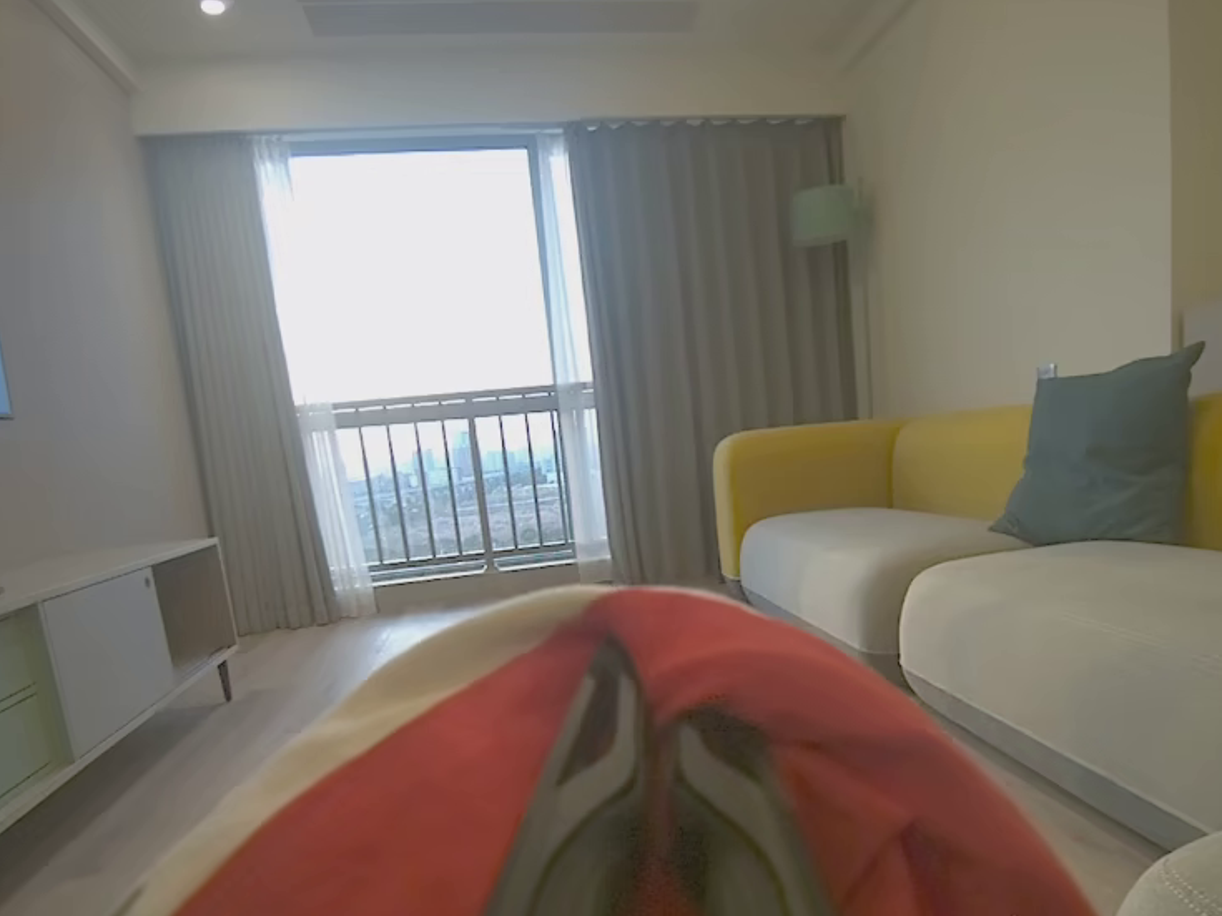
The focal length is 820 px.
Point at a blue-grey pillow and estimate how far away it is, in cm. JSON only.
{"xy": [1104, 484], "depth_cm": 176.5}
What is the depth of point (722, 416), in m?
3.881
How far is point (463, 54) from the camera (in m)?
3.323
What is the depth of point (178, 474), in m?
3.104
